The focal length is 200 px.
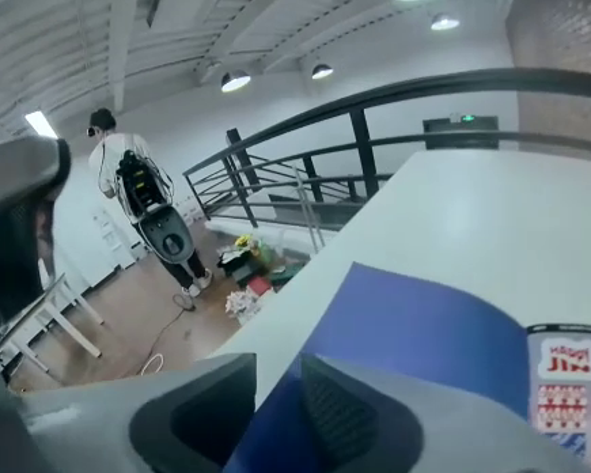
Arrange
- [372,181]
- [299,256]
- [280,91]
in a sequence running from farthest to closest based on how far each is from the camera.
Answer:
[280,91]
[299,256]
[372,181]

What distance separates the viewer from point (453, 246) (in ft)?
0.64

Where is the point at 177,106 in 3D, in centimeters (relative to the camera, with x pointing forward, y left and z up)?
(354.0, 239.7, 275.9)

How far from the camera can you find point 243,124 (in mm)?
4606

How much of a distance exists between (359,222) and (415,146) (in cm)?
630.8

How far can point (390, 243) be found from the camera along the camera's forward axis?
234 mm

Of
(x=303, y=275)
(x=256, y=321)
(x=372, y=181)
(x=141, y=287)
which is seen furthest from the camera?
(x=141, y=287)

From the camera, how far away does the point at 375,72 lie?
4557 mm

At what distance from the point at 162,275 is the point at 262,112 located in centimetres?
456.1

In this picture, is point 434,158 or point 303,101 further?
point 303,101

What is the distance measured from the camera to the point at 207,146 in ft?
13.56

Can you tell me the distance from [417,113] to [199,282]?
6231 millimetres

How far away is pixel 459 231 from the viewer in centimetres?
21.0

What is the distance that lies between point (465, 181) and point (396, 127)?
245.76 inches

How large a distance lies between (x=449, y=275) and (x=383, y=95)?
2.953ft

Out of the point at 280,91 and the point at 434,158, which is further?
the point at 280,91

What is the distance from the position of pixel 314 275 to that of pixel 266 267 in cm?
149.9

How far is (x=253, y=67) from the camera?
4453 mm

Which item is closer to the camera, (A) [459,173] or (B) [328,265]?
(B) [328,265]

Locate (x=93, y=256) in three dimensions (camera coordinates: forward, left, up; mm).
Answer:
(2811, 3753, -304)

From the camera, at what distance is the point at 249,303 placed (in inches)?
46.26

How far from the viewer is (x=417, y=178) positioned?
14.52 inches

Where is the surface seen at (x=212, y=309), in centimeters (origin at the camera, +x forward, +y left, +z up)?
(165.6, 72.7, -63.9)
